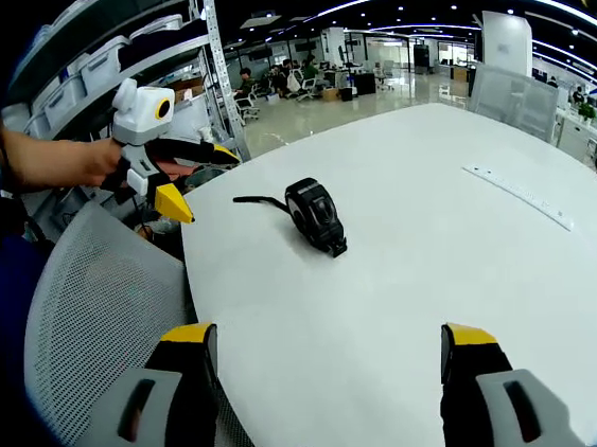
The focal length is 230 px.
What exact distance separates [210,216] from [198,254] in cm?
10.7

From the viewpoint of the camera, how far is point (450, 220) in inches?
11.67

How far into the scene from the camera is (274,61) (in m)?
5.29

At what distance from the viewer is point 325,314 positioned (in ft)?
0.79

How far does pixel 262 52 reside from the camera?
510.3 cm

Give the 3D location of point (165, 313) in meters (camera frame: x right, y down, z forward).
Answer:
(-0.188, 0.123, 0.257)

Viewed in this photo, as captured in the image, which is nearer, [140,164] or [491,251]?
[140,164]

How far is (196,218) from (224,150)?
206 mm

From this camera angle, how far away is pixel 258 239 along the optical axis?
1.188 ft

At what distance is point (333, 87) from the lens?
449.7cm

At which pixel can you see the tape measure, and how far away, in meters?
(316, 213), 0.284 meters

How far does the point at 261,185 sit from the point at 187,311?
0.31 m

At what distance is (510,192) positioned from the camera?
0.30 metres

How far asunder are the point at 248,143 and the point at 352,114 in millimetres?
1773

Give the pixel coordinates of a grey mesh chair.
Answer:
(91, 279)

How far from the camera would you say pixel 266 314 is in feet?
0.84

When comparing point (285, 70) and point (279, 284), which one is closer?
point (279, 284)

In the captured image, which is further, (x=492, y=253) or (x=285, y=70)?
(x=285, y=70)

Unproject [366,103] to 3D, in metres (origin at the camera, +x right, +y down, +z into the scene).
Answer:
(1.298, -2.410, 3.885)
